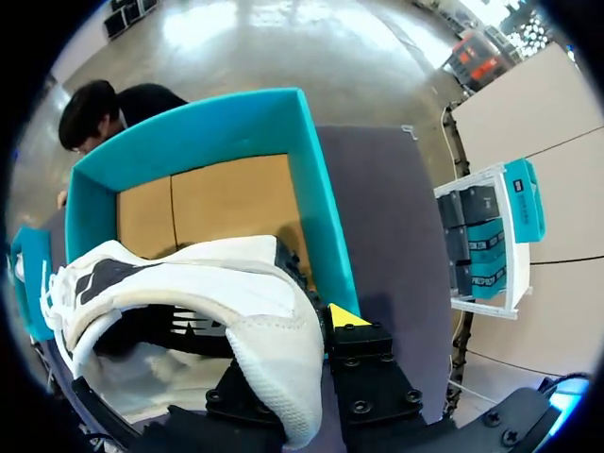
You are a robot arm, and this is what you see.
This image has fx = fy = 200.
The estimated depth of point (376, 113) from the camera is 1391 mm.
Checking point (443, 329) against point (315, 209), the farther from the camera turns out to be point (443, 329).
Point (444, 216) appears at a camera distance of 1081 mm.
Taking point (189, 242) as the reference, point (441, 369) is farther away by 97 mm.
The camera depth at point (459, 239) is 995 mm.
